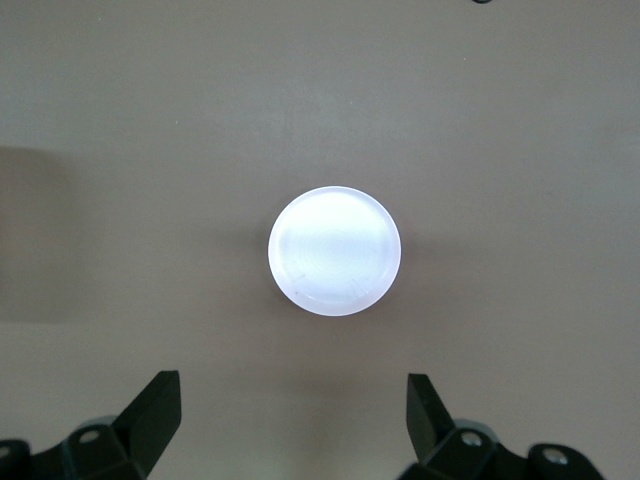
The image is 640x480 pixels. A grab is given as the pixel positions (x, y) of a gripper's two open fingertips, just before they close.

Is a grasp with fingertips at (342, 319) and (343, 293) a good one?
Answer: Yes

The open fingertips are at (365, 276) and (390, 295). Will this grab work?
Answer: Yes

